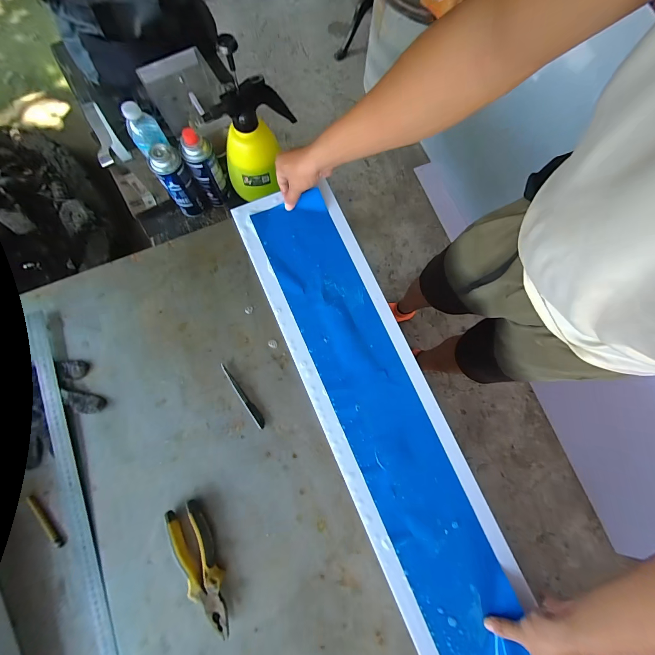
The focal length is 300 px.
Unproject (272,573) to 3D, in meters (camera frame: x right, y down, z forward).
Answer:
(-0.086, 0.385, 0.472)

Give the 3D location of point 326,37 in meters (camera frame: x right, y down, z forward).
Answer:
(-0.005, -1.522, 1.586)

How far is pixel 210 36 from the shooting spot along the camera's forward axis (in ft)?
2.700

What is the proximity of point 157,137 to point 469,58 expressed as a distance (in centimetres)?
63.3

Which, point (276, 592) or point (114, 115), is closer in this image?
point (276, 592)

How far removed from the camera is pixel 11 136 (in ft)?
4.206

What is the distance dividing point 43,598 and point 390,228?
1489mm

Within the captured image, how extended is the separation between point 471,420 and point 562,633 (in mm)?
935

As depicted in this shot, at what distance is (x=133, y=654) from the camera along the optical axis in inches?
17.21

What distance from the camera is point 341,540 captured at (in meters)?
0.488

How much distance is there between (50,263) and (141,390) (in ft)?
3.772

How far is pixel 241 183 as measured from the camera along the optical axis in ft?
2.233

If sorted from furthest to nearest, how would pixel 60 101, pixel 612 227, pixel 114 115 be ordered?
pixel 60 101
pixel 114 115
pixel 612 227

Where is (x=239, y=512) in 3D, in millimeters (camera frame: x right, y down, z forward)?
(-143, 299, 488)

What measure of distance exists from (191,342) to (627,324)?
60.0 cm

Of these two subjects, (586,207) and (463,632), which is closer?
(586,207)

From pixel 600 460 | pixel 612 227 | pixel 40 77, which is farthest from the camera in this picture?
pixel 40 77

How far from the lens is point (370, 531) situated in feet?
1.604

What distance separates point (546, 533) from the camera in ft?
3.761

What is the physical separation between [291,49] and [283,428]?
1.891m

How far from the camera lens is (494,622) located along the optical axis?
45.8 cm

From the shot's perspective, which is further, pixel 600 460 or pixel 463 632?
pixel 600 460

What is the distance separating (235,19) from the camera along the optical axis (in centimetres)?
160.2
